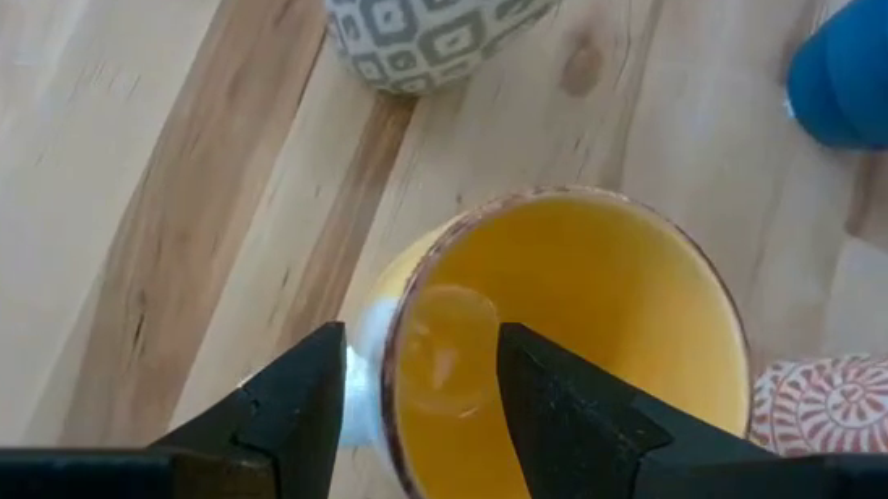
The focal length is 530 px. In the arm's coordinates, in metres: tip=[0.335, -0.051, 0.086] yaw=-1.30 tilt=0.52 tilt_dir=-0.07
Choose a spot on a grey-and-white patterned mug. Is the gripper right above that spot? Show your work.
Grey-and-white patterned mug: at (426, 15)
Where the gripper would land: (361, 338)
Error right in the image ≈ 0.006 m
Error up in the image ≈ 0.089 m
Image right, in the arm's axes = (cos(yaw), sin(yaw)) = (cos(-1.30), sin(-1.30)) = (0.267, -0.964)
Image up, in the arm's axes = (-sin(yaw), cos(yaw)) = (0.964, 0.267)
Move = error right × image right + error up × image up = 0.006 × (0.267, -0.964) + 0.089 × (0.964, 0.267) = (0.087, 0.018) m
Goal = tip + move = (0.335, -0.051) + (0.087, 0.018) = (0.422, -0.033) m
Length of the move = √(0.087² + 0.018²) = 0.089 m
Lined up (within 0.02 m)? 0.089 ≥ 0.02, so no
